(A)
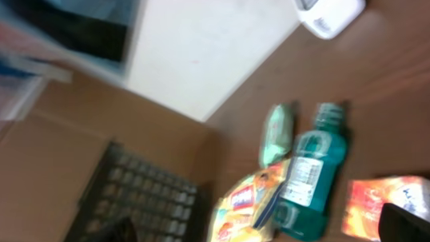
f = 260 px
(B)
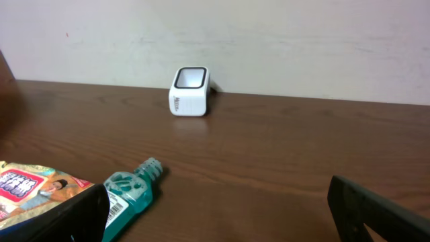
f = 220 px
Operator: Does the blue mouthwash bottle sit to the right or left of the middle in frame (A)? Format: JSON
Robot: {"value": "right"}
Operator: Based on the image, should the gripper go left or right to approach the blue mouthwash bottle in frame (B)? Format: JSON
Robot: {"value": "left"}
